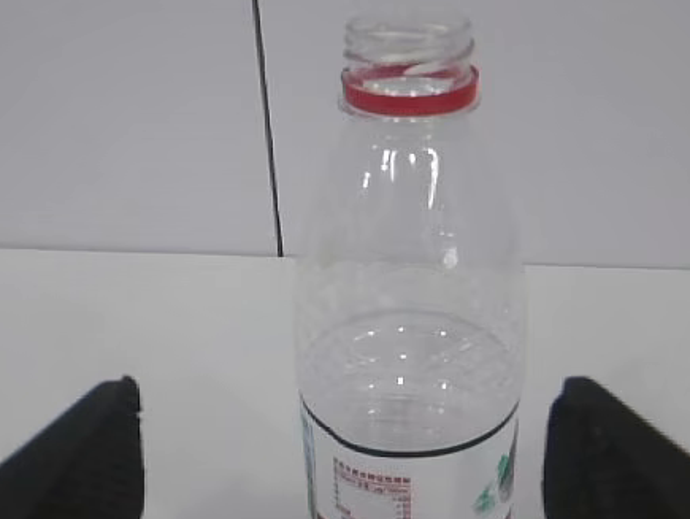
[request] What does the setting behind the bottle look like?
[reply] plain white or pale grey surfaces
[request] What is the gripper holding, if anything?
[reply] The gripper isn't holding anything; its dark fingers are open, one on each side of the view.
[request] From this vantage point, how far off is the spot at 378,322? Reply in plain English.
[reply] It's about 19.0 centimeters away.
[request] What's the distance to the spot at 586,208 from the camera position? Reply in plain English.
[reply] I'd estimate 47.9 centimeters.
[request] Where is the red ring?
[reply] around the bottle's neck
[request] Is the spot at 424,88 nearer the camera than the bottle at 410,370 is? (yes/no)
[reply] yes
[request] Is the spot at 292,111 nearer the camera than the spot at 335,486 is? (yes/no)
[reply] no
